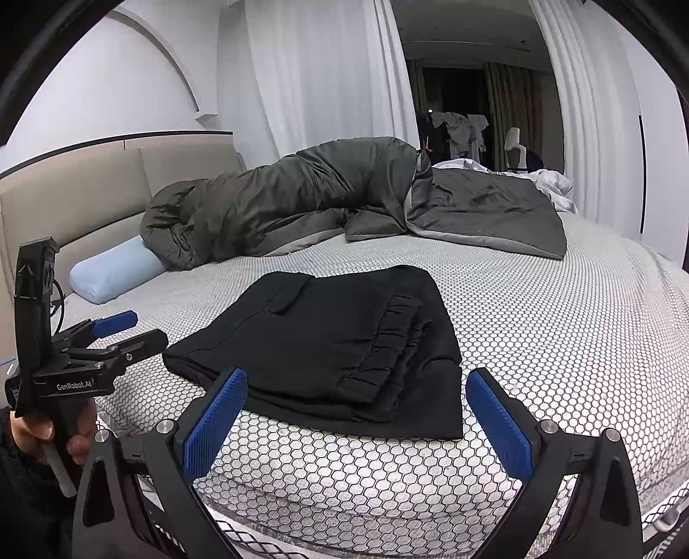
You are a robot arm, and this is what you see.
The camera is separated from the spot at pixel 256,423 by 0.219 metres.
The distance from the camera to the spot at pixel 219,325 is 0.329 metres.
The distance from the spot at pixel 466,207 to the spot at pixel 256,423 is 0.915 metres.
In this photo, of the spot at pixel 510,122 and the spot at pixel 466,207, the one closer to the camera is the spot at pixel 466,207.
